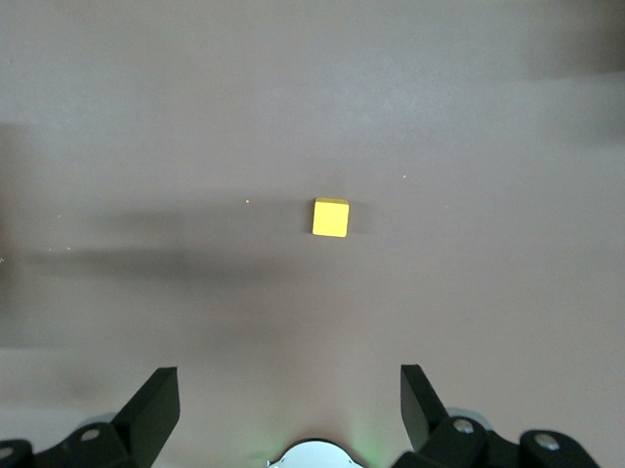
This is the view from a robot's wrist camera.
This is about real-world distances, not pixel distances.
How far off is the spot at (563,41) from the spot at (414,307)? No need to be exact.
=> 447 mm
farther from camera: the spot at (54,304) or the spot at (55,22)?
=> The spot at (54,304)
I want to know how far the spot at (478,24) is from the camera. No need to be exact.
=> 523 mm
